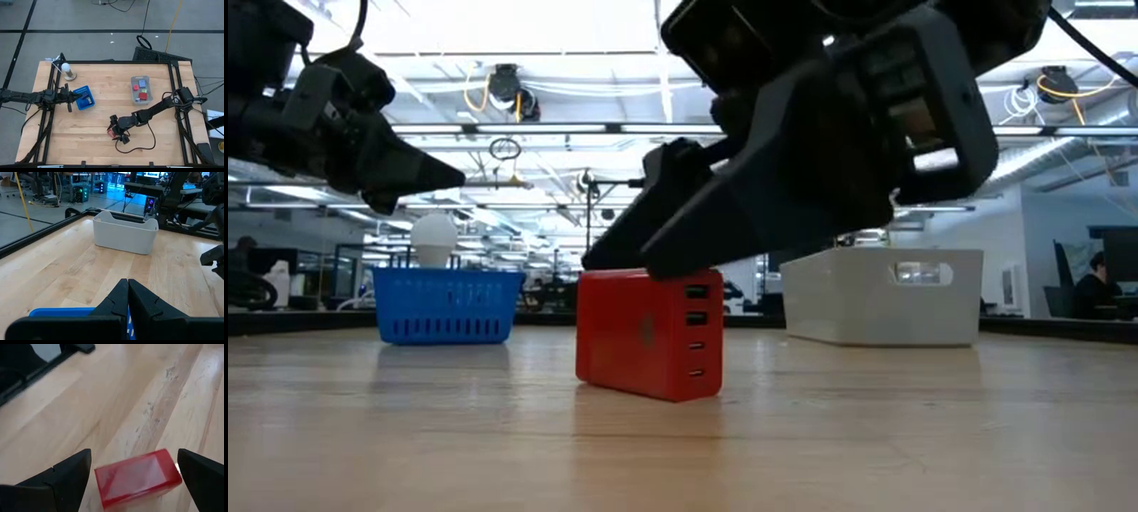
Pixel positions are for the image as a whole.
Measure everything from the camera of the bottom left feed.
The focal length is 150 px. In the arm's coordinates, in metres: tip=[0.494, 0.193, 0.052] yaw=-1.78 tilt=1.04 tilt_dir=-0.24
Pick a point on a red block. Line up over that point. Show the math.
Red block: pixel (136, 477)
Spot straight below the gripper: (134, 454)
Offset right in the picture: about 0.001 m
Offset up in the picture: about -0.017 m
Picture right, in the arm's axes = (cos(yaw), sin(yaw)) = (cos(-1.78), sin(-1.78)) = (-0.208, -0.978)
Picture up, in the arm's axes = (-sin(yaw), cos(yaw)) = (0.978, -0.208)
Move = offset right * picture right + offset up * picture up = 0.001 * (-0.208, -0.978) + (-0.017) * (0.978, -0.208) = (-0.017, 0.003) m
Goal = tip + move = (0.494, 0.193) + (-0.017, 0.003) = (0.477, 0.196) m
Distance to move = sqrt((-0.017)^2 + 0.003^2) = 0.017 m
Lined up to begin with (within 0.02 m)? 0.017 < 0.02, so yes
